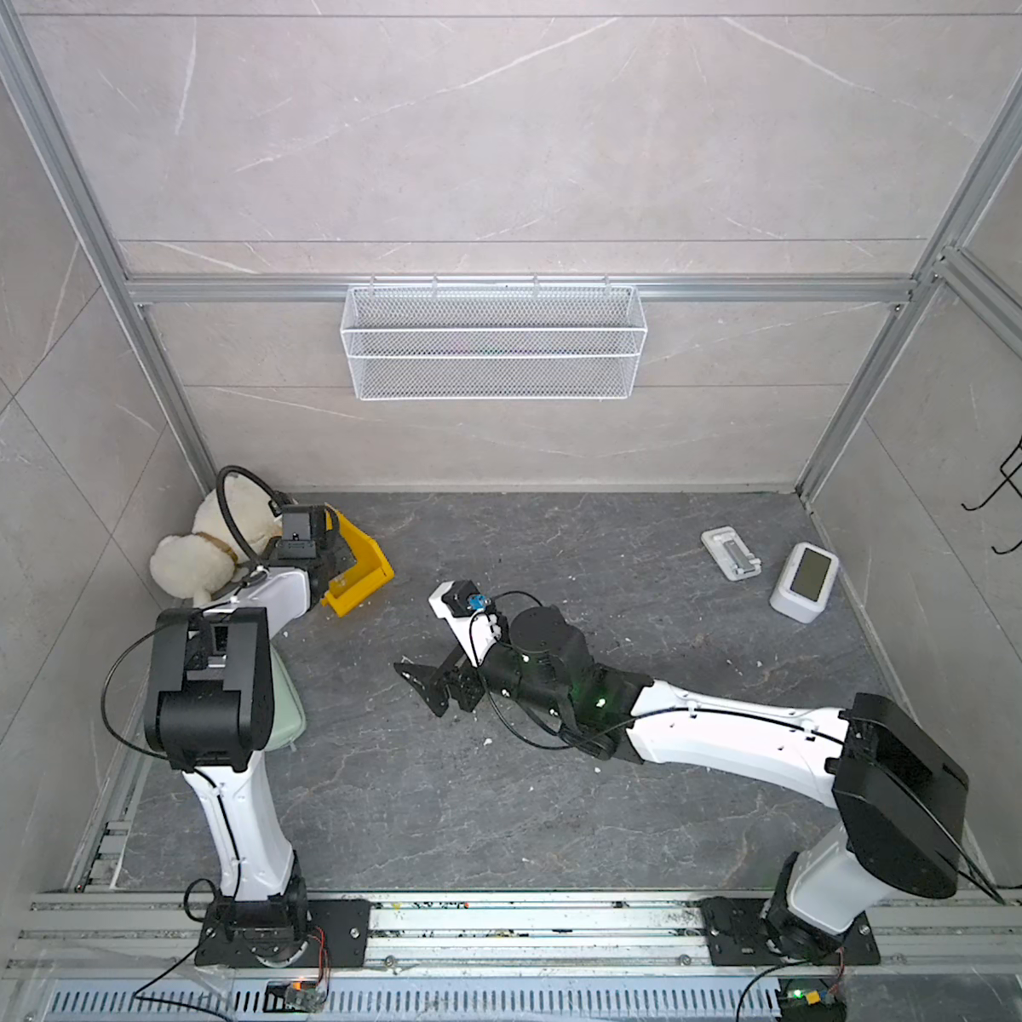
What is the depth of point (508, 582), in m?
1.094
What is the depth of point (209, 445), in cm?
119.2
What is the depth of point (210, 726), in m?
0.525
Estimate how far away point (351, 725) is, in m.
0.925
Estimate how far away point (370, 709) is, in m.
0.942
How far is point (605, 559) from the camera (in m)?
1.127
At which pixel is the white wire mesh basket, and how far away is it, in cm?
(407, 349), 90.5 cm
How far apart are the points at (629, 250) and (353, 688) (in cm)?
78.0
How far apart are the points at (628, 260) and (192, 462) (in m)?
0.848
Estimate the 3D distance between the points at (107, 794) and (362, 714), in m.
0.385
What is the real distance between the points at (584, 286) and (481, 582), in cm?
50.6
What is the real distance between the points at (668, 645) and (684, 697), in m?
0.460
